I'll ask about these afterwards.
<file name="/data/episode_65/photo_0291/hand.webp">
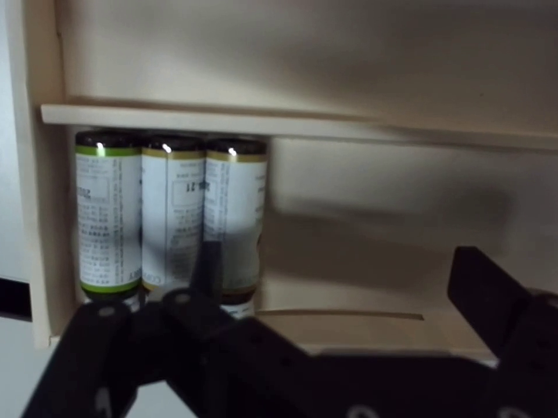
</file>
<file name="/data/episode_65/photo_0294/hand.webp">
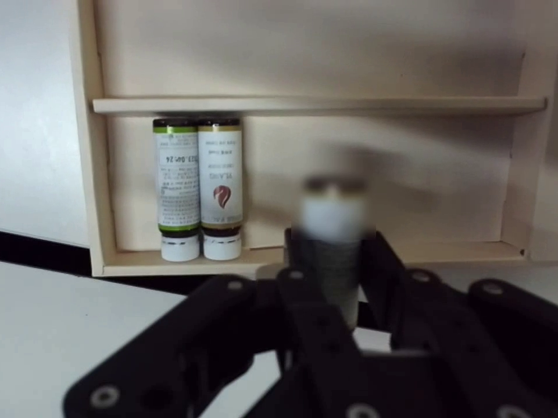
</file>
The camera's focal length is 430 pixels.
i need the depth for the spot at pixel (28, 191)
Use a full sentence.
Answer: Seen from the camera, the spot at pixel (28, 191) lies at a depth of 9.4 inches.
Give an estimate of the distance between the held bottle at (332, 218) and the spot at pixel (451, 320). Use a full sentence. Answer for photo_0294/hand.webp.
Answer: The actual distance between the held bottle at (332, 218) and the spot at pixel (451, 320) is close to 2.5 inches.
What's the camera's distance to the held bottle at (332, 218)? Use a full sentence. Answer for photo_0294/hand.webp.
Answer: The held bottle at (332, 218) is at a depth of 6.2 inches.
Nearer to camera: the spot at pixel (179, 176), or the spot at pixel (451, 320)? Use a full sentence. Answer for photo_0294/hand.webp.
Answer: Between the spot at pixel (179, 176) and the spot at pixel (451, 320), the lens is nearest to the spot at pixel (451, 320).
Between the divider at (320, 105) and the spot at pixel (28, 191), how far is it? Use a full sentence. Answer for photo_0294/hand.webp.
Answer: The 3D distance between the spot at pixel (28, 191) and the divider at (320, 105) comes to 6.8 inches.
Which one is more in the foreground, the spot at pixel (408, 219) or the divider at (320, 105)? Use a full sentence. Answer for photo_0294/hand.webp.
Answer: Between the spot at pixel (408, 219) and the divider at (320, 105), the one more in the foreground is the divider at (320, 105).
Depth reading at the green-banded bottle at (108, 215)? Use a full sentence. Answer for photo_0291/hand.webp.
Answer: From where the picture was taken, the green-banded bottle at (108, 215) is about 6.1 inches away.
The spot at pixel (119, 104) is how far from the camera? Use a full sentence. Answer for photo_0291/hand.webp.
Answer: The image puts the spot at pixel (119, 104) at a depth of 6.5 inches.
